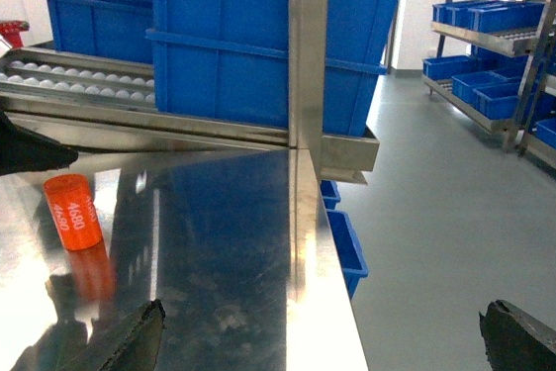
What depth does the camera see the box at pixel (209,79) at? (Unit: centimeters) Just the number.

81.1

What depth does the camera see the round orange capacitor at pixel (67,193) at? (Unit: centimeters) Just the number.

44.4

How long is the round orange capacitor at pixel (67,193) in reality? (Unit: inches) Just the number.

3.5

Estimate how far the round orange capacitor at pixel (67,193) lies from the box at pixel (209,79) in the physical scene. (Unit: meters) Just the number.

0.459

